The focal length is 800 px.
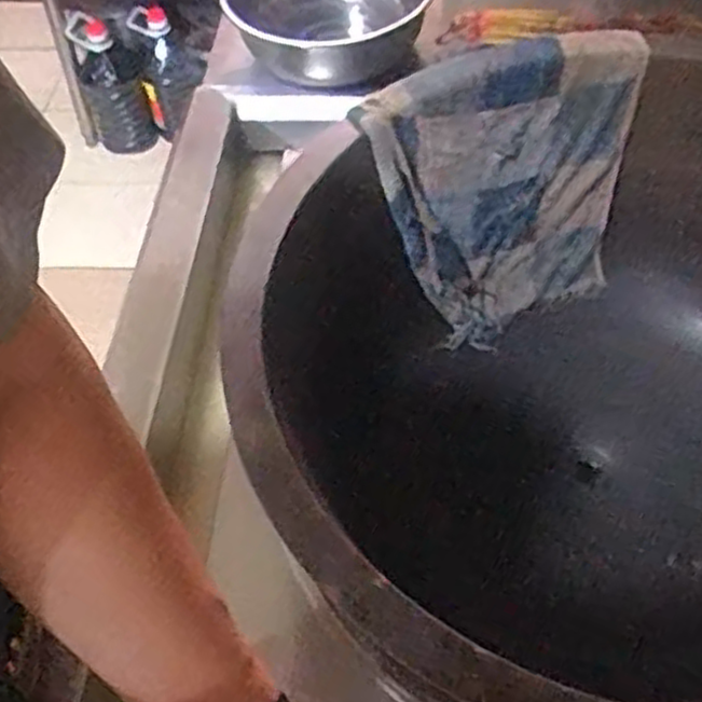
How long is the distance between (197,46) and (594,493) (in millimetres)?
1506

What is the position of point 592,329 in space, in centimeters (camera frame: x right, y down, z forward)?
(28.1, -2.5, 93.7)

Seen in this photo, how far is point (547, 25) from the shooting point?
0.950 metres

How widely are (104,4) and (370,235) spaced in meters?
1.473

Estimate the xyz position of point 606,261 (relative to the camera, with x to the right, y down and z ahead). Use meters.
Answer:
(0.292, -0.102, 0.920)

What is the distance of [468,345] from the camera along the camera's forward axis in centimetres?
91.8

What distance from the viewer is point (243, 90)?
3.271 feet

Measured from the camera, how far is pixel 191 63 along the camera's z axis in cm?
194.5

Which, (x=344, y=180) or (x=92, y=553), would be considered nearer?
(x=92, y=553)

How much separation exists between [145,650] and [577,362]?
0.664 m

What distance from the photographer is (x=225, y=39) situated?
100.1 cm

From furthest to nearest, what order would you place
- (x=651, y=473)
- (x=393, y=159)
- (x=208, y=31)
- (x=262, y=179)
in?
(x=208, y=31), (x=262, y=179), (x=651, y=473), (x=393, y=159)

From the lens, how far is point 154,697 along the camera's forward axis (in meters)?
0.402

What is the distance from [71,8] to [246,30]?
119.1cm

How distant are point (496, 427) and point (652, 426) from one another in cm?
17.0

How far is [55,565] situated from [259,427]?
21.2cm

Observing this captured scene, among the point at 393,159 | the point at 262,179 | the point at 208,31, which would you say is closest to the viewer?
the point at 393,159

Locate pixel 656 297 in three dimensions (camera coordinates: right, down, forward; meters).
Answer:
(0.345, -0.061, 0.911)

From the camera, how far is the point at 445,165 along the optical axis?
82.7cm

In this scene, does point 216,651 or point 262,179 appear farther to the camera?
point 262,179

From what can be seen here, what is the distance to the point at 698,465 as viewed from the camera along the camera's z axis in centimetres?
85.5

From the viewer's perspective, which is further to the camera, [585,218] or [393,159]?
[585,218]

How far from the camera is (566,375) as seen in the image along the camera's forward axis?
3.049ft
